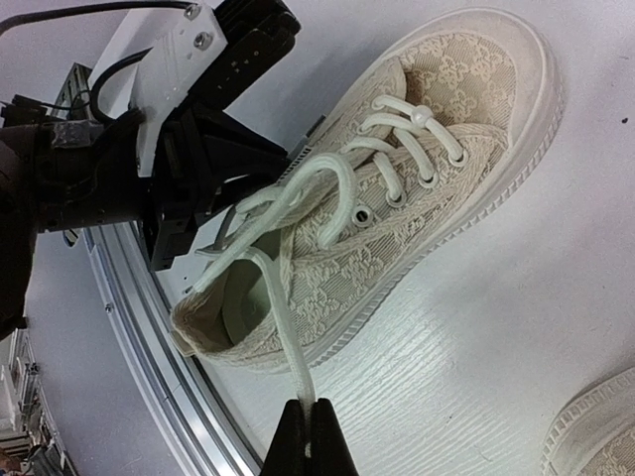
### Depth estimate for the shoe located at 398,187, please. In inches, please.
The image puts the shoe located at 398,187 at a depth of 5.2 inches.

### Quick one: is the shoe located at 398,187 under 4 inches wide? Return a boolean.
True

